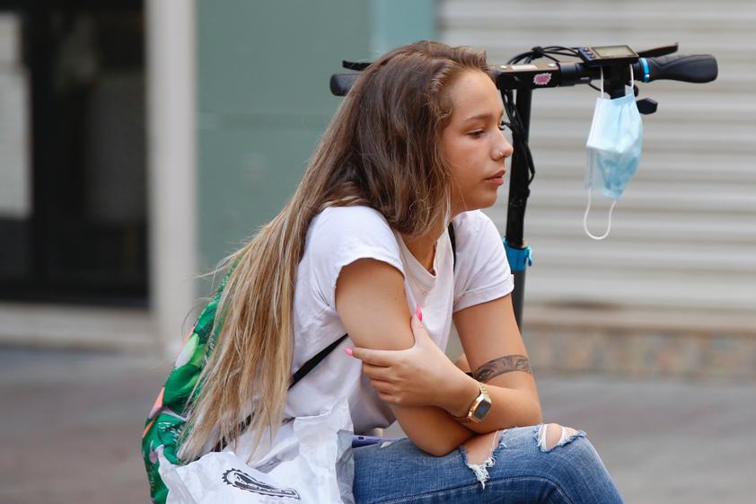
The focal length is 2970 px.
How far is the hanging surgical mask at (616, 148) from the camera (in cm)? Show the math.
Opposite edges: (603, 83), (594, 240)
Physical size ≈ 32.6 cm
Size in pixels = √((603 − 594)² + (240 − 83)²) = 157 px
Depth = focal length × physical size ÷ size in pixels = 2970 × 32.6 ÷ 157 = 616.7 cm
